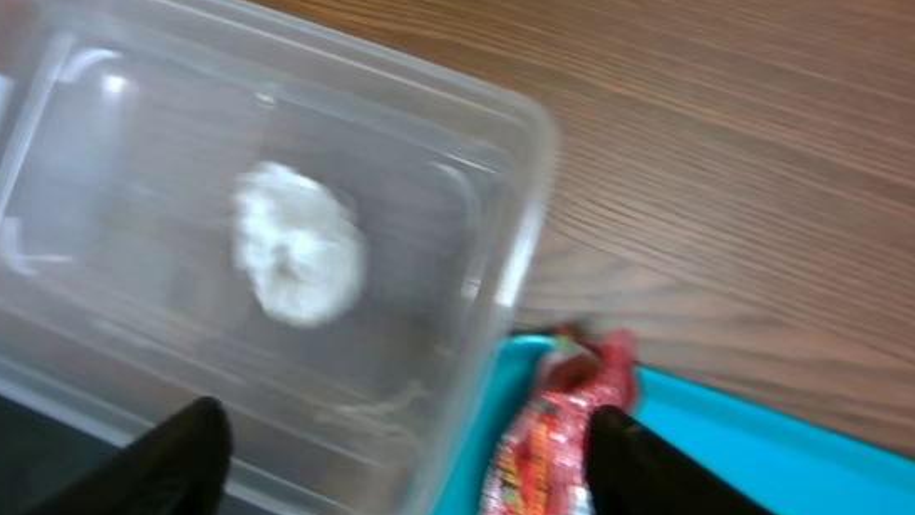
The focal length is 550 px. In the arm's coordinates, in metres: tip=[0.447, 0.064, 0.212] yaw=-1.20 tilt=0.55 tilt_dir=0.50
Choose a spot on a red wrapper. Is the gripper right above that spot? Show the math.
Red wrapper: pixel (535, 494)
Going straight down, the gripper lands at: (436, 328)
Error right in the image ~ 0.051 m
Error up in the image ~ -0.080 m
Image right, in the arm's axes = (cos(yaw), sin(yaw)) = (cos(-1.20), sin(-1.20)) = (0.362, -0.932)
Image up, in the arm's axes = (-sin(yaw), cos(yaw)) = (0.932, 0.362)
Move = error right * image right + error up * image up = 0.051 * (0.362, -0.932) + (-0.080) * (0.932, 0.362) = (-0.056, -0.076) m
Goal = tip + move = (0.447, 0.064) + (-0.056, -0.076) = (0.391, -0.012) m
Distance to move = sqrt((-0.056)**2 + (-0.076)**2) = 0.094 m
Lined up (within 0.02 m)? 0.094 >= 0.02, so no
